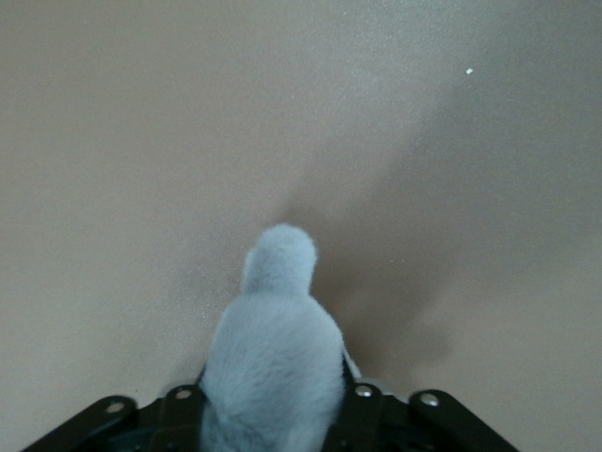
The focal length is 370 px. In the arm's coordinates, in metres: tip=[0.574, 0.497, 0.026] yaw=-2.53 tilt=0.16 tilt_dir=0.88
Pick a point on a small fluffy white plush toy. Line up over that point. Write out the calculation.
Small fluffy white plush toy: pixel (275, 348)
Where the gripper would land: (289, 334)
Gap right in the image ≈ 0.007 m, ignoring height (the point only appears left of the landing spot because of the viewpoint)
Gap up in the image ≈ 0.028 m, ignoring height (the point only appears below the landing spot because of the viewpoint)
Image right, in the arm's axes = (cos(yaw), sin(yaw)) = (cos(-2.53), sin(-2.53)) = (-0.819, -0.574)
Image up, in the arm's axes = (-sin(yaw), cos(yaw)) = (0.574, -0.819)
Move = gap right · image right + gap up · image up = 0.007 · (-0.819, -0.574) + 0.028 · (0.574, -0.819) = (0.010, -0.027) m
New position = tip + move = (0.574, 0.497) + (0.010, -0.027) = (0.584, 0.470) m
Distance to move = √(0.010² + (-0.027)²) = 0.029 m
Lined up before moving (within 0.02 m)? 0.029 ≥ 0.02, so no
